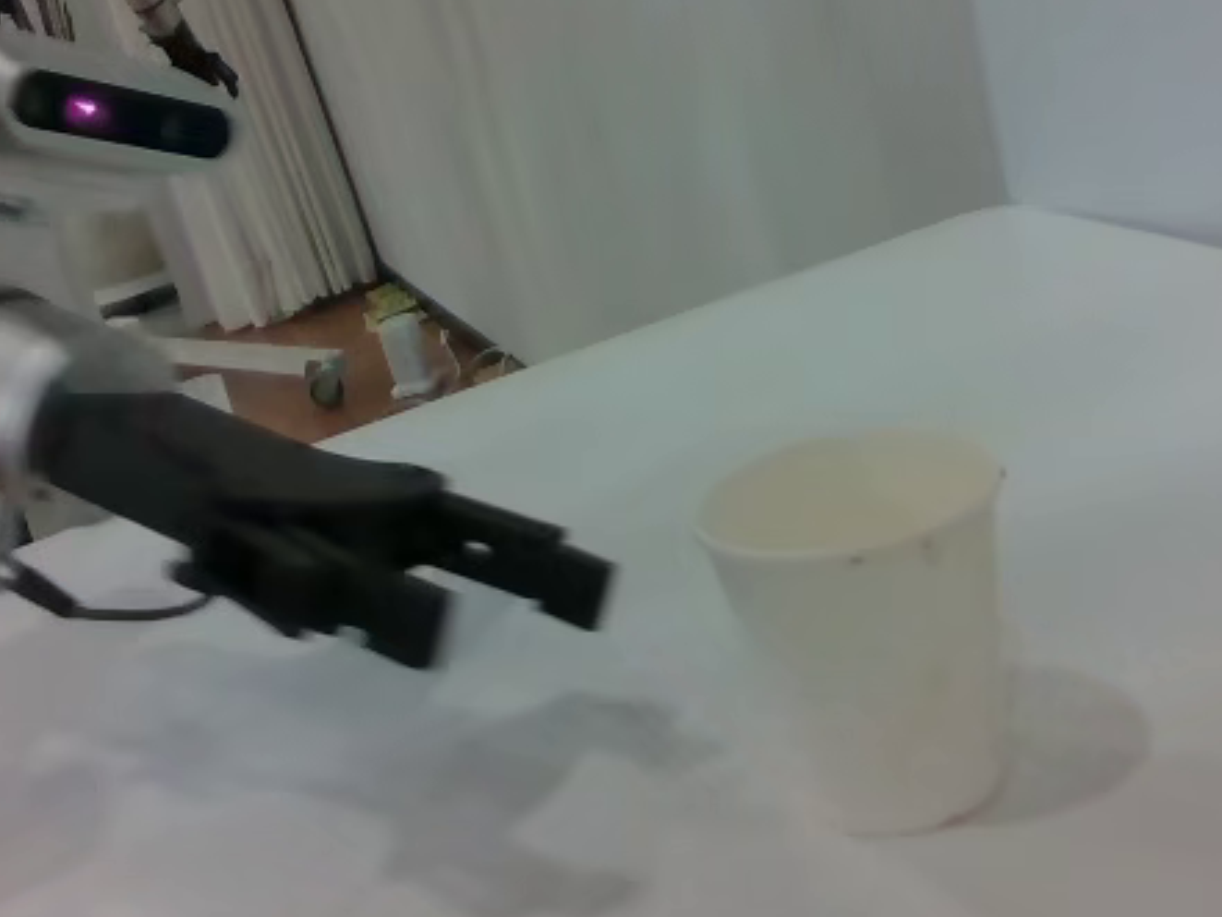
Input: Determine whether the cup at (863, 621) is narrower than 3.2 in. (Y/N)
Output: Y.
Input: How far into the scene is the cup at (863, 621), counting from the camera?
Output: ~14.8 in.
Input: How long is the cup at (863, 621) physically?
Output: ~3.9 in.
